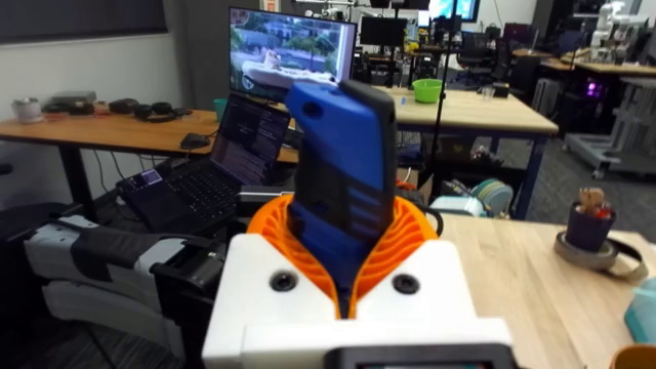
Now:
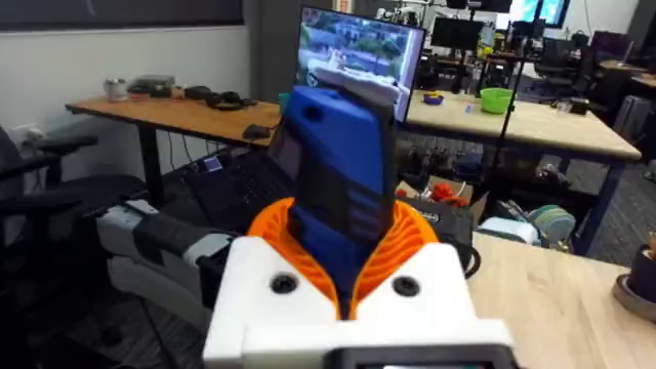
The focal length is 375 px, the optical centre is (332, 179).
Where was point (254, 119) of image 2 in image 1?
[190, 128]
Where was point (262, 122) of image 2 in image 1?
[200, 130]
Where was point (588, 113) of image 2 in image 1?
[509, 95]
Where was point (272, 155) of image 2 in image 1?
[216, 161]
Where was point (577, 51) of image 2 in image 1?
[492, 42]
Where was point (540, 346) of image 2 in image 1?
[501, 308]
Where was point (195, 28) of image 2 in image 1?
[113, 38]
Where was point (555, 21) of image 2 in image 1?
[469, 16]
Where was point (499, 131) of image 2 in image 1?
[434, 119]
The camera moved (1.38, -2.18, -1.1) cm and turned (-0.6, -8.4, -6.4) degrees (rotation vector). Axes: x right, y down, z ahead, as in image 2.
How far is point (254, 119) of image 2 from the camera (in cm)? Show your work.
In image 1: (190, 128)
Lens distortion: small
Without the rotation = (190, 128) rotated by (0.6, 8.4, 6.4) degrees = (256, 114)
Shift in y = 114 - 119 = -5 px, too small to triangulate
Depth by eye: about 185.4 cm
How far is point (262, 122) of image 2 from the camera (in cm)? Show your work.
In image 1: (200, 130)
Lens distortion: small
Without the rotation = (200, 130) rotated by (0.6, 8.4, 6.4) degrees = (265, 117)
Shift in y = 117 - 122 = -5 px, too small to triangulate
Depth by eye: about 180.9 cm
